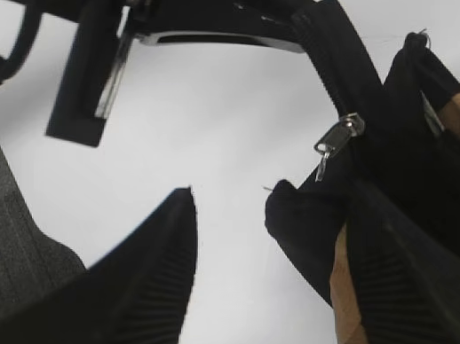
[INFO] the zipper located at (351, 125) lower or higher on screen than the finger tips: higher
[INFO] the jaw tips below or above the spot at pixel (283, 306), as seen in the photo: above
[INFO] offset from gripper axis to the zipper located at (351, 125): right by 3 cm, up by 1 cm
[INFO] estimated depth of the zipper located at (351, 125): 16 cm
